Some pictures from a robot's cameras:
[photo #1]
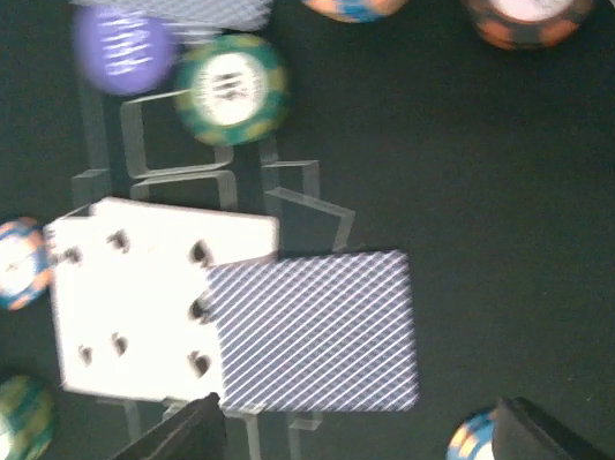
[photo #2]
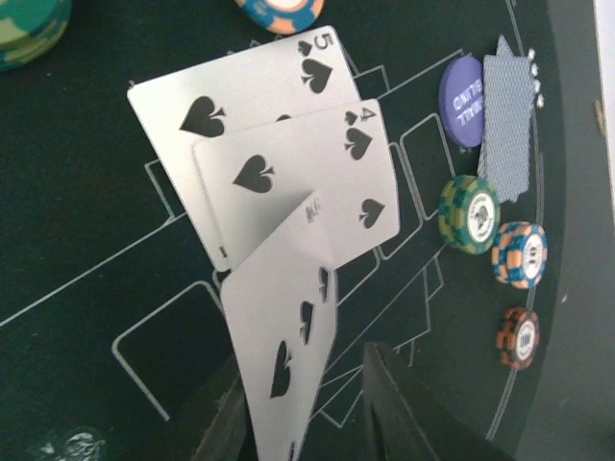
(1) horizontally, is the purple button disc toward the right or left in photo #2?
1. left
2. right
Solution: 2. right
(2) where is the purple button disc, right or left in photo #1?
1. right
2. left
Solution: 2. left
